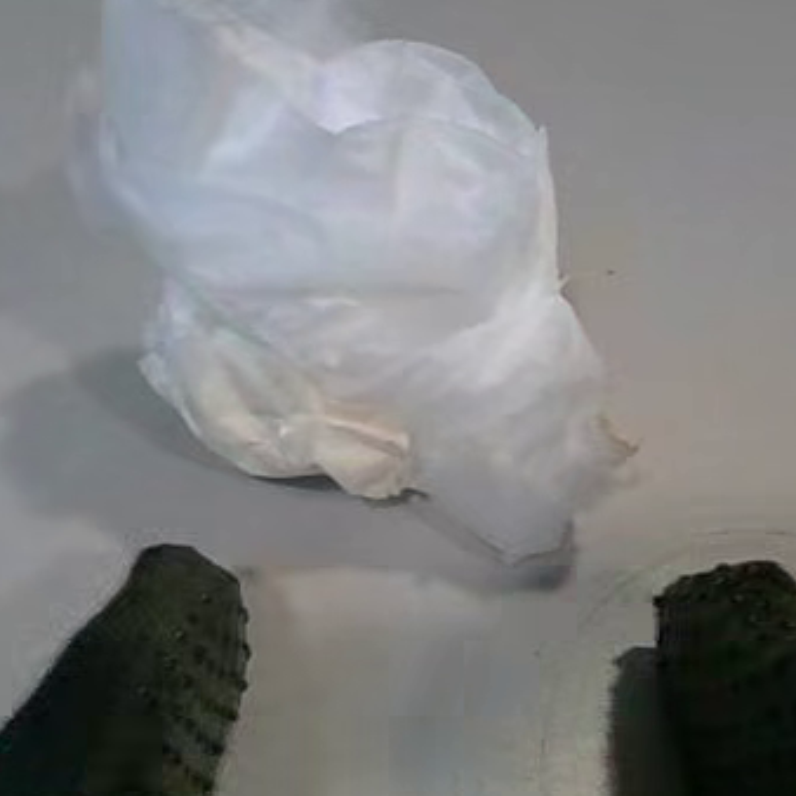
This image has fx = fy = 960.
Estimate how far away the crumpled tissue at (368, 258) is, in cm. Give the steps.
Physical size: about 4.3 cm
Edges: (155, 315), (554, 209)
Apparent size = sqrt((554 - 155)^2 + (315 - 209)^2) = 413 px
Depth = focal length * physical size / apparent size = 960 * 4.3 / 413 = 10.0 cm
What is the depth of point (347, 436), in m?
0.100
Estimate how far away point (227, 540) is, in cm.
11.3
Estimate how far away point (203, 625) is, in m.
0.086
